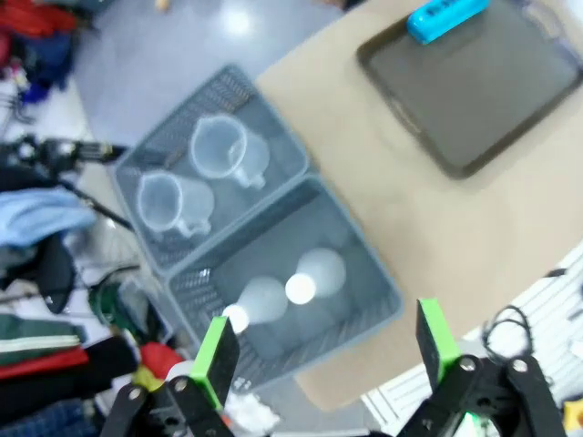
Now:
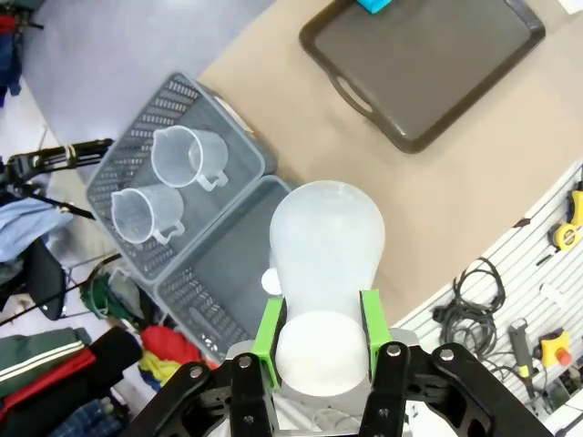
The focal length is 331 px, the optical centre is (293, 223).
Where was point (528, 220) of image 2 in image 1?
[564, 271]
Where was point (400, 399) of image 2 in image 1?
on the gripper
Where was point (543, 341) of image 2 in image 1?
[566, 403]
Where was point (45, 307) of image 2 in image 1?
[49, 299]
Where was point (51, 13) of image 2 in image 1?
[111, 20]
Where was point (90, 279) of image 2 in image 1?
[101, 284]
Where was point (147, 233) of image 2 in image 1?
[170, 220]
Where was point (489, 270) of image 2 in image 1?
[520, 321]
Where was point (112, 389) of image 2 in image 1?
[98, 395]
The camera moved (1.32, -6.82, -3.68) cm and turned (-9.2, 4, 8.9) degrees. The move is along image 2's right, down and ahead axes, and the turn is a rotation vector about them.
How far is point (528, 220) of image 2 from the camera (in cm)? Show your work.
Same point in image 1: (564, 271)
Lens distortion: too large to triangulate
Estimated depth ~ 60.4 cm
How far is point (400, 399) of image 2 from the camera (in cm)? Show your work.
Same point in image 1: it moves with the camera, so can't triangulate
Estimated depth ~ 7.9 cm
